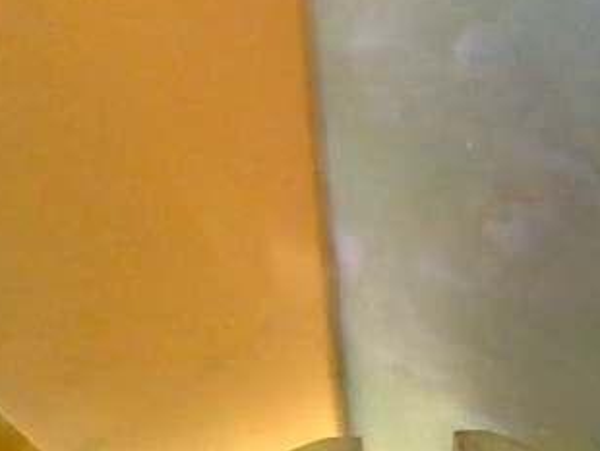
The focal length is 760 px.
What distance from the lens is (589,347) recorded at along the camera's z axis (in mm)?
78

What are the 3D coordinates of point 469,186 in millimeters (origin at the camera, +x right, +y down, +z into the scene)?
(19, -4, 84)

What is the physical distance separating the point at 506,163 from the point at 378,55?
0.021 metres

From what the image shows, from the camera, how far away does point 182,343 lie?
0.116 meters

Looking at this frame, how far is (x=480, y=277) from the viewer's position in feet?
0.289

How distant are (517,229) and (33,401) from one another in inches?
2.93

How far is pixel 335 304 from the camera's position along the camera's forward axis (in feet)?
0.384

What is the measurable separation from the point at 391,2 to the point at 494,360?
4.5cm

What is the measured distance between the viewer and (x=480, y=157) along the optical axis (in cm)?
8.1

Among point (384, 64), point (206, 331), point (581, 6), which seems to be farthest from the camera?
point (206, 331)

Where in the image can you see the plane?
[138,196]

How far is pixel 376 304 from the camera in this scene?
0.354 ft

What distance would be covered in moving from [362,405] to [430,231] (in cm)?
4.1

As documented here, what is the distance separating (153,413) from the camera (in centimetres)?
11.9

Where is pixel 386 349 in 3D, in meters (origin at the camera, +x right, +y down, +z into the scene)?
(0.013, 0.018, 0.110)

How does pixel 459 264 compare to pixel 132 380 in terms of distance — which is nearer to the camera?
pixel 459 264

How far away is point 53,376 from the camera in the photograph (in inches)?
4.50

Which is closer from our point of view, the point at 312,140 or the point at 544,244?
the point at 544,244
